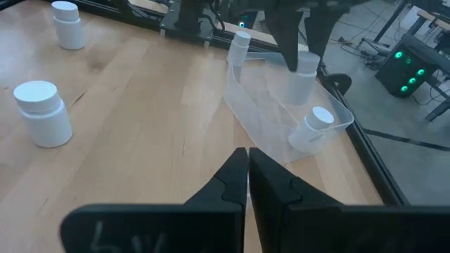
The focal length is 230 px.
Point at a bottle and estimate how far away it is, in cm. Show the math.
Position in the image: (43, 109)
Endpoints: (30, 81), (58, 145)
Span in the image = √((58 - 30)² + (145 - 81)²) = 70 px
True span ≈ 7.5 cm
Depth = focal length × true span / span in the image = 230 × 7.5 / 70 = 24.6 cm
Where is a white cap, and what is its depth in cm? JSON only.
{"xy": [69, 13], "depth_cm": 36.9}
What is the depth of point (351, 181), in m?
0.362
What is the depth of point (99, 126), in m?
0.306
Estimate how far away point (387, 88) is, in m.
2.894
